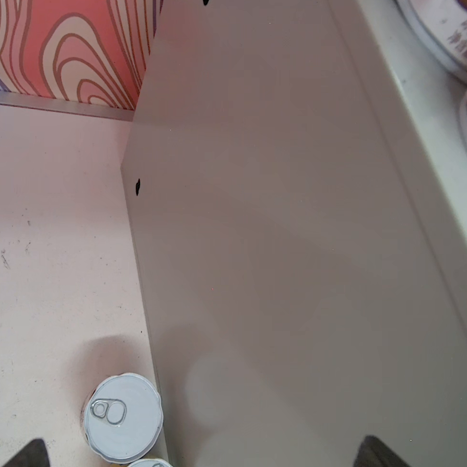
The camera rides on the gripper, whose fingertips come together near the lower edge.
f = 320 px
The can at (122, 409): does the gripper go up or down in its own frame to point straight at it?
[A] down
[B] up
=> A
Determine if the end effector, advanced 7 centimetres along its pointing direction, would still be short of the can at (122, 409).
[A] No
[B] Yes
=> B
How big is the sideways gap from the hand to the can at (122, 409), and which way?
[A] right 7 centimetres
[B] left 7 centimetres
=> B
